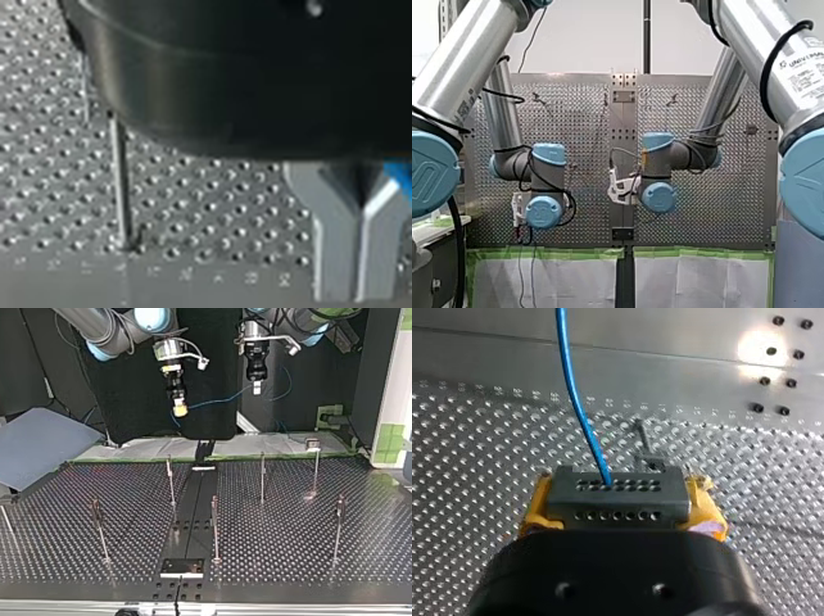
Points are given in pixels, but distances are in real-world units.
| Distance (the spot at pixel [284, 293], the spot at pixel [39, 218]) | 16.2 centimetres |
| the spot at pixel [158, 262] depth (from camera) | 58.4 centimetres |
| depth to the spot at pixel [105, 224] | 60.6 centimetres |
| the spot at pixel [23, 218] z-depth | 60.8 centimetres |
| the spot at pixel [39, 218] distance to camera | 60.8 centimetres |
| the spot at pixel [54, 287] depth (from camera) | 56.9 centimetres |
